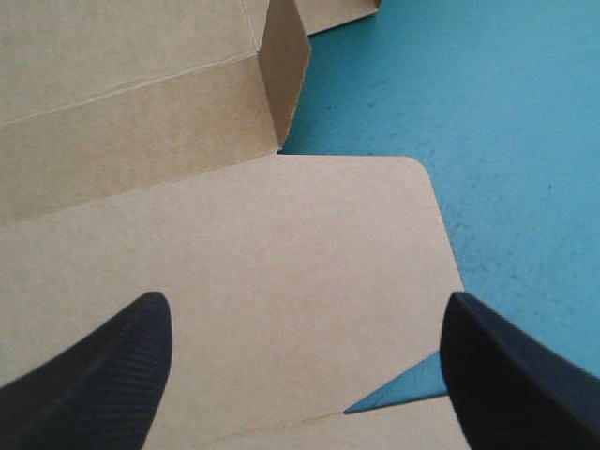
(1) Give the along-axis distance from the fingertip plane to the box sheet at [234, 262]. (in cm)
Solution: 20.3 cm in the pointing direction.
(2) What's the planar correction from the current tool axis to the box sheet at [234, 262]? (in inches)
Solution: Move 2.0 in left and 3.5 in down.
